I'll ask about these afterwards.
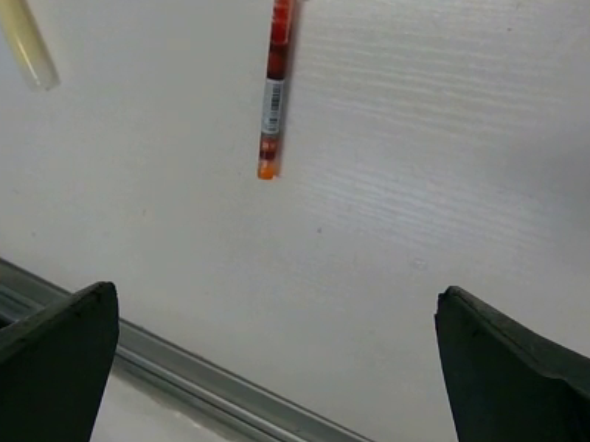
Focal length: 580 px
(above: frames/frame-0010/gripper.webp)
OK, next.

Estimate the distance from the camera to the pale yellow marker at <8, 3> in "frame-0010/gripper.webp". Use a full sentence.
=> The distance between the lens and the pale yellow marker at <8, 3> in "frame-0010/gripper.webp" is 39.5 centimetres.
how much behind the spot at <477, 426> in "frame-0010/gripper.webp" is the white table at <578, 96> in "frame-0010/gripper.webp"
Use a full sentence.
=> Along the depth axis, the white table at <578, 96> in "frame-0010/gripper.webp" lies beyond the spot at <477, 426> in "frame-0010/gripper.webp" by 11.2 centimetres.
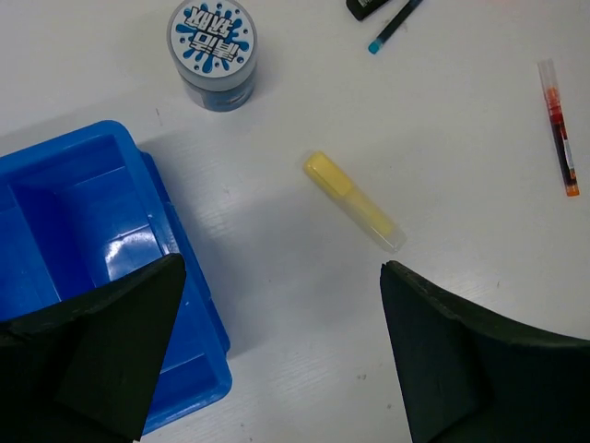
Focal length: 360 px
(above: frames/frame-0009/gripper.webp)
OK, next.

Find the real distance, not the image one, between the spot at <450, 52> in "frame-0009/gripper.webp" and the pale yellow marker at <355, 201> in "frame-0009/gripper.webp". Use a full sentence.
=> Going straight from the spot at <450, 52> in "frame-0009/gripper.webp" to the pale yellow marker at <355, 201> in "frame-0009/gripper.webp" covers 18.0 centimetres.
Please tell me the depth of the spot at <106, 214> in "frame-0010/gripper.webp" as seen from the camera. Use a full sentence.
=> The distance from the camera to the spot at <106, 214> in "frame-0010/gripper.webp" comes out to 43.7 centimetres.
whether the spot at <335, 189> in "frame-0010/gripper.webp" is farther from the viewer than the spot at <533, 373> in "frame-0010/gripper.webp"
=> Yes
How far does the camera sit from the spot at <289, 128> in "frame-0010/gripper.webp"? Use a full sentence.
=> The distance from the camera to the spot at <289, 128> in "frame-0010/gripper.webp" comes out to 31.2 centimetres.
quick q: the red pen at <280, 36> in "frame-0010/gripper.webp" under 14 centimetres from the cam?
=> No
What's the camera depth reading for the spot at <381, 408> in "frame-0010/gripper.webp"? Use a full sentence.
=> The camera depth at the spot at <381, 408> in "frame-0010/gripper.webp" is 35.1 centimetres.
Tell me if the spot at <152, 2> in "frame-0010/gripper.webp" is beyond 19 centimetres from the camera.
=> Yes
